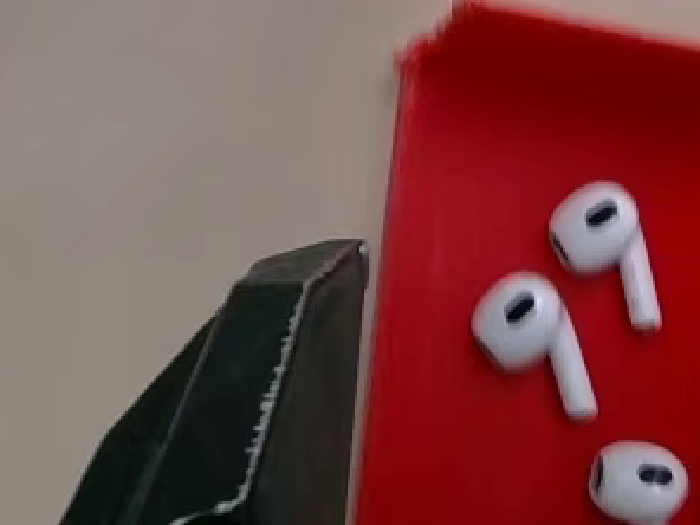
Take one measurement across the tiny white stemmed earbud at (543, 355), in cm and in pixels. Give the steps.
Actual size ≈ 3.2 cm
Edge pixels: (495, 283), (585, 417)
Apparent size = √((585 − 495)² + (417 − 283)²) = 161 px
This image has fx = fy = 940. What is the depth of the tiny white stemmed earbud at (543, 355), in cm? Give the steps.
Distance = focal length × actual size ÷ apparent size = 940 × 3.2 ÷ 161 = 18.7 cm
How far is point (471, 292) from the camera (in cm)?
18.6
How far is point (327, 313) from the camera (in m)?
0.08
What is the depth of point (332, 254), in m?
0.09
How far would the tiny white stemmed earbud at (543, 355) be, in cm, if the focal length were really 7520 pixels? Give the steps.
Distance = focal length × actual size ÷ apparent size = 7520 × 3.2 ÷ 161 = 149.5 cm
